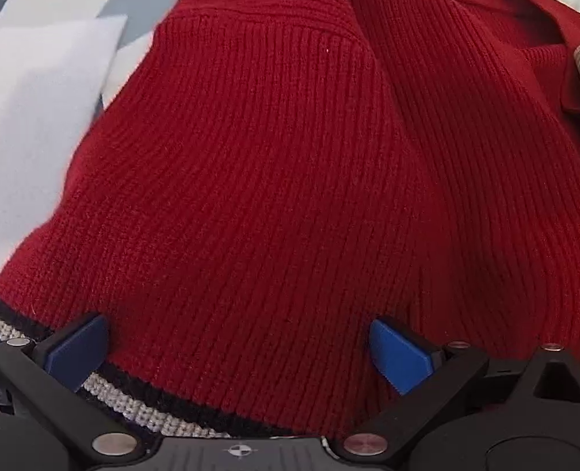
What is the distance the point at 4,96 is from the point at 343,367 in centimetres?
23.0

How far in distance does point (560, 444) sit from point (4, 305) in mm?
162

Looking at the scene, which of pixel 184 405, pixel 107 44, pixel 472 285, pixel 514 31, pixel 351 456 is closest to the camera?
pixel 351 456

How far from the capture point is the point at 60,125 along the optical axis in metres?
0.195

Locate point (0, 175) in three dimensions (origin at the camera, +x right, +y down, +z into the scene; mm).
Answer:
(-143, -29, 176)

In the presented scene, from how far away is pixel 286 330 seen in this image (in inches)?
5.24

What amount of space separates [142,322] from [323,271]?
6.1cm

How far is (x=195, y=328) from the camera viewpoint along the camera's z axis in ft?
0.427

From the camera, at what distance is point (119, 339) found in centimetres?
12.8

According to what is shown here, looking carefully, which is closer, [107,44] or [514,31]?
[107,44]

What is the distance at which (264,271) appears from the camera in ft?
0.442

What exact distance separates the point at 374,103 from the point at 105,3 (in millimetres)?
224

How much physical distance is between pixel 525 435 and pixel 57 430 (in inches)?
3.18

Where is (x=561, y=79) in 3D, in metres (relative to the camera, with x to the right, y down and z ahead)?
(0.210, -0.113, 0.260)

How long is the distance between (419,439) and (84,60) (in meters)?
0.253

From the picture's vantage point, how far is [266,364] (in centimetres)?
13.0

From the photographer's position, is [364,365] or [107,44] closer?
[364,365]

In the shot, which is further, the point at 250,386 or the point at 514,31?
the point at 514,31

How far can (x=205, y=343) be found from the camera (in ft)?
0.423

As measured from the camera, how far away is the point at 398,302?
0.146 metres

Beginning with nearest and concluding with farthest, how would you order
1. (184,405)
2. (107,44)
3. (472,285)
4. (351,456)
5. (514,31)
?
(351,456)
(184,405)
(472,285)
(107,44)
(514,31)

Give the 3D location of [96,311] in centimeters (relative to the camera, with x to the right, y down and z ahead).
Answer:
(-6.3, 2.6, 12.8)

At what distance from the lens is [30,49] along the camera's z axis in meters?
0.221
